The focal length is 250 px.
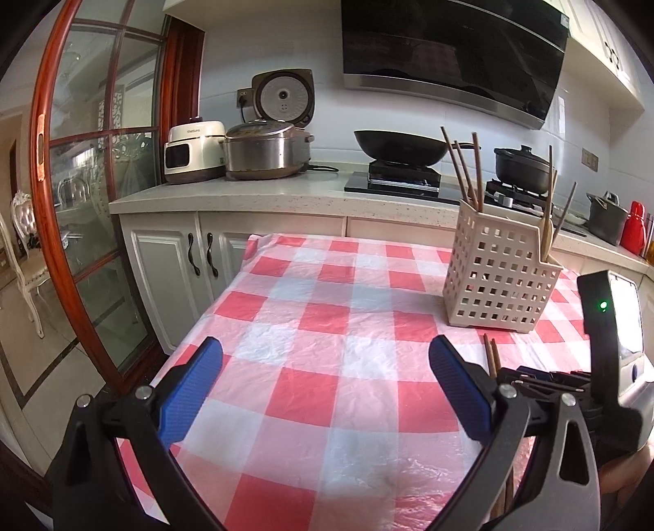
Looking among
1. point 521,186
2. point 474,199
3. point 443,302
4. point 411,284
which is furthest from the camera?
point 521,186

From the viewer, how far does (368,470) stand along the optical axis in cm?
14.1

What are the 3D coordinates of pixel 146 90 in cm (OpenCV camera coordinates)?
(-86.1, -85.3, 73.9)

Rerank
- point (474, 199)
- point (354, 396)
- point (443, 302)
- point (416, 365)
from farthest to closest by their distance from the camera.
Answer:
point (443, 302) → point (474, 199) → point (416, 365) → point (354, 396)

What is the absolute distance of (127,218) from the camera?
2.079 ft

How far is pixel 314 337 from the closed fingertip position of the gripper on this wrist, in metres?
0.151

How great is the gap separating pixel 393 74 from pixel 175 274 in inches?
41.04

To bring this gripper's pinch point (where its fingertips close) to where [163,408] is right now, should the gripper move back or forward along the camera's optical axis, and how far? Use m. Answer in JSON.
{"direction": "back", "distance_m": 0.072}

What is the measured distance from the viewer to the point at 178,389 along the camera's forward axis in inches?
2.71

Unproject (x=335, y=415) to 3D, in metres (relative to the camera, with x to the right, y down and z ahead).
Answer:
(0.008, 0.123, 0.188)

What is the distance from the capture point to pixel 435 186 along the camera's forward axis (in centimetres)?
66.7

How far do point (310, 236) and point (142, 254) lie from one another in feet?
1.959

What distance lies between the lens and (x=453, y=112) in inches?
32.67

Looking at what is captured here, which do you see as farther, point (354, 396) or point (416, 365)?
point (416, 365)

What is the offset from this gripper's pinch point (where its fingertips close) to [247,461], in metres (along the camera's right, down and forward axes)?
(-0.059, 0.111, 0.012)

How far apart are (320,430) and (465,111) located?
3.941ft

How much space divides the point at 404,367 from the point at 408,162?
62.0 centimetres

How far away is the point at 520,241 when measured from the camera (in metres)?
0.219

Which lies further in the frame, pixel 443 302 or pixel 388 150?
pixel 388 150

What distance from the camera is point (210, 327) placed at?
27.9cm

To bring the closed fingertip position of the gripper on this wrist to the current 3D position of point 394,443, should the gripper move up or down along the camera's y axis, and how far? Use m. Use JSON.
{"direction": "down", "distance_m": 0.104}

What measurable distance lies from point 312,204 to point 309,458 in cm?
45.7

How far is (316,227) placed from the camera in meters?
0.552

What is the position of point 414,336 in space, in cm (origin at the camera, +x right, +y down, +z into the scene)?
(10.3, 7.9, 27.6)

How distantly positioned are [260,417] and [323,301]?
18.4 centimetres

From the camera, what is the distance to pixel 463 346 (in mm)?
257

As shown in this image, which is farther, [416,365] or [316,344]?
[316,344]
